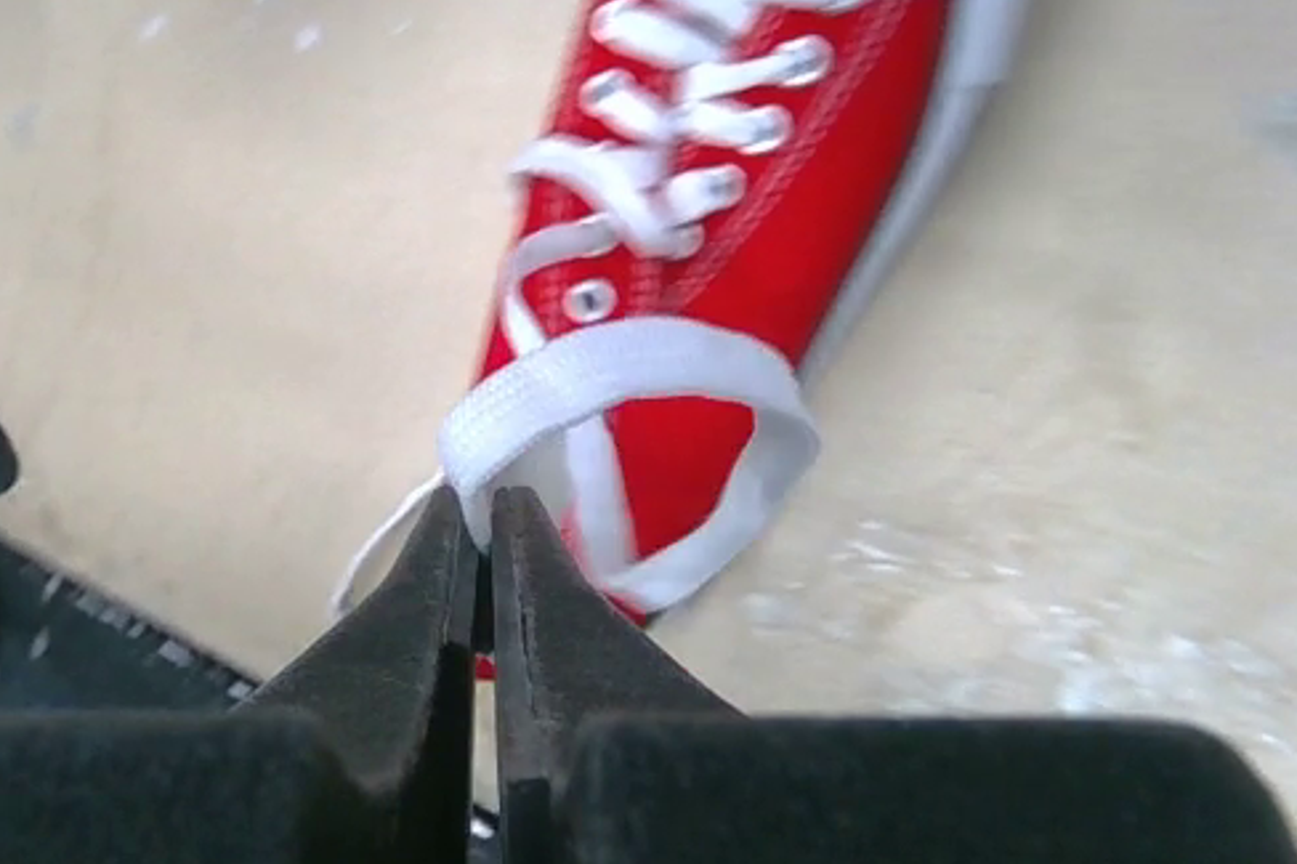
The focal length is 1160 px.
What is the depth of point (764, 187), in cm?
24.7
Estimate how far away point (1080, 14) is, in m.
0.244
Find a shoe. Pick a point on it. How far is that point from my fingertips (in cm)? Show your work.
Where the fingertips would meet: pixel (484, 507), depth ≈ 15.0 cm
Shoe: pixel (801, 17), depth ≈ 23.5 cm
Ahead = object depth - fingertip depth = 23.5 - 15.0 = 8.5 cm
Right of the fingertips ≈ 6.4 cm
Down from the fingertips ≈ -9.1 cm
Total distance = sqrt(ahead^2 + right^2 + down^2) = sqrt(8.5^2 + 6.4^2 + (-9.1)^2) = 14.0 cm
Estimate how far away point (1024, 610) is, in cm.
27.3
